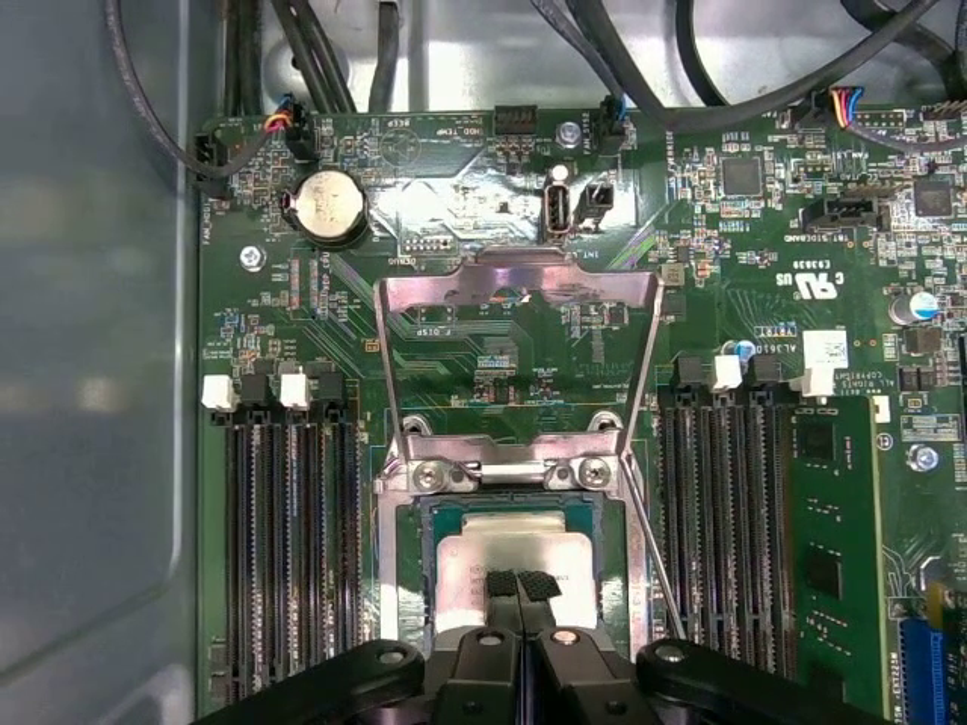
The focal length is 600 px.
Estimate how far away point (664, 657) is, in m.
0.099
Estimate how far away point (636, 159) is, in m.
0.180
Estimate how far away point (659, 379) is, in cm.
17.4
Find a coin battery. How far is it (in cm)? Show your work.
Pixel: (331, 204)
Edges: (303, 176), (354, 244)
Span in pixels = √((354 - 303)² + (244 - 176)²) = 85 px
True span ≈ 2.4 cm
Depth = focal length × true span / span in pixels = 600 × 2.4 / 85 = 16.9 cm
